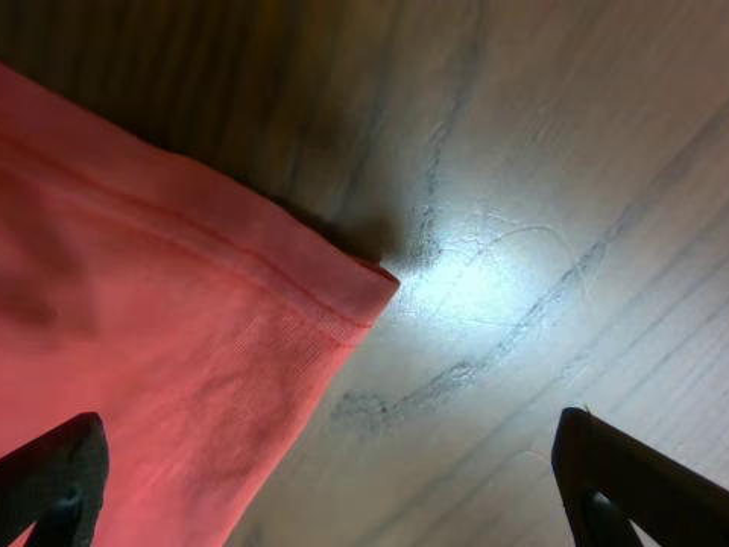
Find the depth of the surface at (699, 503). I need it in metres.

I'd say 0.064 metres.

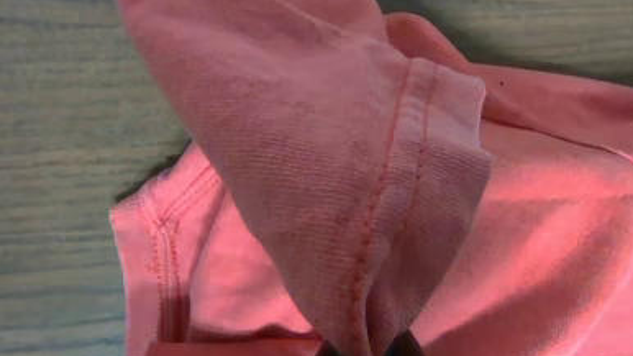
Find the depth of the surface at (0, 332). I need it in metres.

I'd say 0.224 metres.

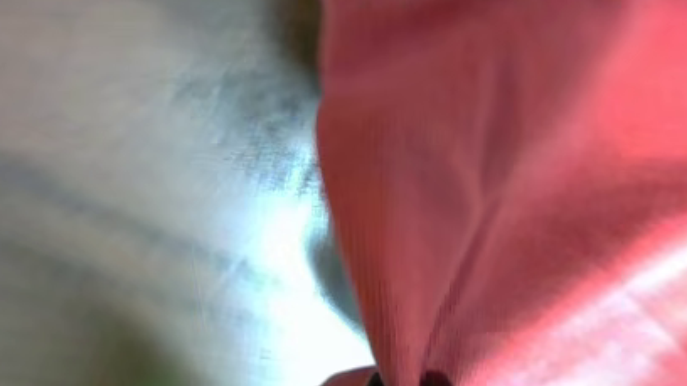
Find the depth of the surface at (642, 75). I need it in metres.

I'd say 0.089 metres.

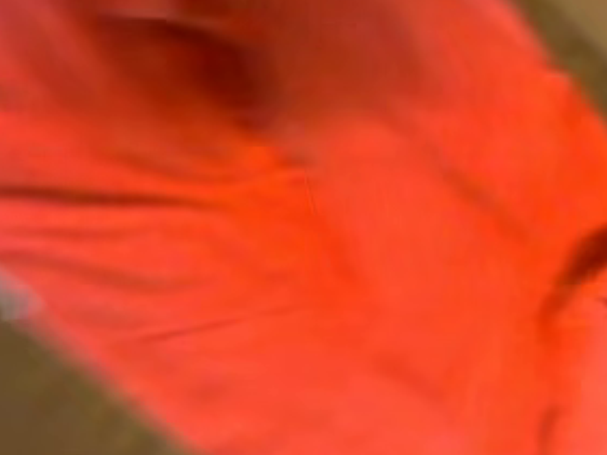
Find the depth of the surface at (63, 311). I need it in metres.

I'd say 0.304 metres.

